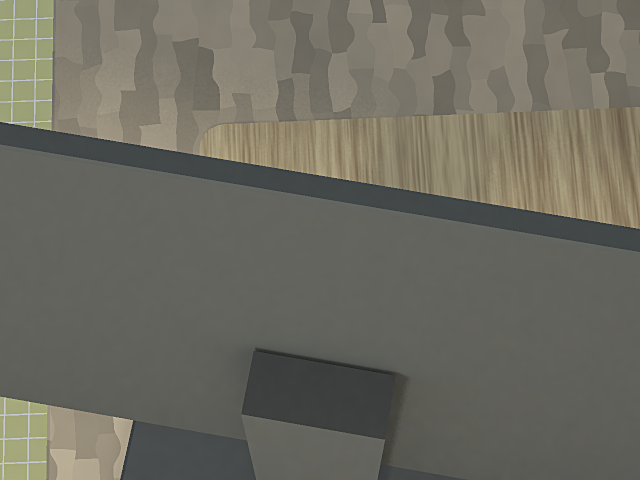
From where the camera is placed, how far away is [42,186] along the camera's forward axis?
0.461 meters

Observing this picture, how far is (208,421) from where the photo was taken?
0.753m

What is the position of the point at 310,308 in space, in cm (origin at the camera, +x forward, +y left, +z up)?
(53.4, 0.3, -2.3)

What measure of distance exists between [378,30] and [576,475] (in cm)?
34.1

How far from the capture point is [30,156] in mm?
438

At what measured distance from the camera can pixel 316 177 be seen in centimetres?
43.3

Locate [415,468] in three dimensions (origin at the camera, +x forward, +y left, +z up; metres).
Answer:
(0.772, -0.047, -0.113)

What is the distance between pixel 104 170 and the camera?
43.8 cm

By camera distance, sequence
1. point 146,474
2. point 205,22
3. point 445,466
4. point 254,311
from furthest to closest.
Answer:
point 205,22 → point 146,474 → point 445,466 → point 254,311

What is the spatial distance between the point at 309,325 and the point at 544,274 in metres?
0.123

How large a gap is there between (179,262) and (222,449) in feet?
1.198

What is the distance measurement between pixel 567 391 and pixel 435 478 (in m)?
0.287

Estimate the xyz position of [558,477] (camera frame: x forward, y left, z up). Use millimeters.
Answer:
(730, -111, -111)

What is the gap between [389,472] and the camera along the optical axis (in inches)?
33.65

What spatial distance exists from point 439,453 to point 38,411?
93.6cm

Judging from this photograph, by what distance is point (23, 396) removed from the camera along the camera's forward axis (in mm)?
778

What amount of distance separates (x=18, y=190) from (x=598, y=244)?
172 mm

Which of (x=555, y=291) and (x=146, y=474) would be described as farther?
(x=146, y=474)

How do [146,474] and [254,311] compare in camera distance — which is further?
[146,474]

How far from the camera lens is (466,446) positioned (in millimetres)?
701

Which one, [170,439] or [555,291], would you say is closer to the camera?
[555,291]

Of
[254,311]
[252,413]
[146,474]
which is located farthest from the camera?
[146,474]

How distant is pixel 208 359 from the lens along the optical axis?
0.632 metres
